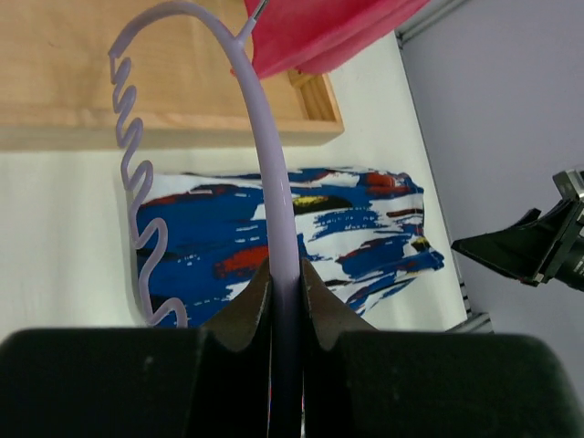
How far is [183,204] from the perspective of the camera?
0.34 meters

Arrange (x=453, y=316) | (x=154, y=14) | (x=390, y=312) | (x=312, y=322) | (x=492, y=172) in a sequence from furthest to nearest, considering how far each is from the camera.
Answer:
(x=492, y=172), (x=453, y=316), (x=390, y=312), (x=154, y=14), (x=312, y=322)

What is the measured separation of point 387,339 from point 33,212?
34.1cm

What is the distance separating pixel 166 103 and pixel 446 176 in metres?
0.72

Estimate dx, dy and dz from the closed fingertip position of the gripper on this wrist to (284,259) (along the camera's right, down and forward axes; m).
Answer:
(0.000, -0.005, -0.030)

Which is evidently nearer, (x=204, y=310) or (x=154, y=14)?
(x=154, y=14)

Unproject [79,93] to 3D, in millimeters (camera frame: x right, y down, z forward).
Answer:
(-201, -120, 334)

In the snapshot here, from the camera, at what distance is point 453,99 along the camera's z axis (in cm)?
86.5

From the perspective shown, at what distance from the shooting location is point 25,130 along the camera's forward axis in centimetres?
26.7

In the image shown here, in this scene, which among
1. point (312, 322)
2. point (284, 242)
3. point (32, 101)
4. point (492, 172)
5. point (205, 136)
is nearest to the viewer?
point (312, 322)

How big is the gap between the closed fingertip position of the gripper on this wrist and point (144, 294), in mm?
225

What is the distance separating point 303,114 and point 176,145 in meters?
0.23

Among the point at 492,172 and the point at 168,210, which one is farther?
the point at 492,172

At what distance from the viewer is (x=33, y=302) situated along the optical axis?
27.7 cm

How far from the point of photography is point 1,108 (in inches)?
9.81

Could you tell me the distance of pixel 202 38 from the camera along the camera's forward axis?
0.45 meters

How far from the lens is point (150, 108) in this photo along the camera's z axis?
37.9 cm

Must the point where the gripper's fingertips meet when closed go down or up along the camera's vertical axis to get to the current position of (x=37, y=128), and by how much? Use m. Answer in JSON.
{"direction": "up", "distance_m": 0.089}

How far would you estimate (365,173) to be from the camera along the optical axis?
57.8 centimetres

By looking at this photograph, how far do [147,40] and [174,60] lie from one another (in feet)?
0.11

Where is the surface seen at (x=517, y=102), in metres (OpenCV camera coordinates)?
(0.486, -0.256, 0.765)

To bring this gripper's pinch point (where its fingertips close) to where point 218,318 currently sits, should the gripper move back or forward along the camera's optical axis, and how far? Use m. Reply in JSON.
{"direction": "back", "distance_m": 0.065}

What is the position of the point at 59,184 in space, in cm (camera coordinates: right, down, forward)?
(-20.3, -3.2, 30.9)

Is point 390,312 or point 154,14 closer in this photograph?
point 154,14

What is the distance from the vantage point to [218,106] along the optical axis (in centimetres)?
44.2

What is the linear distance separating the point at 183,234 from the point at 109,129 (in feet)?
0.37

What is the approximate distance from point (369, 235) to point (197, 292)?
293mm
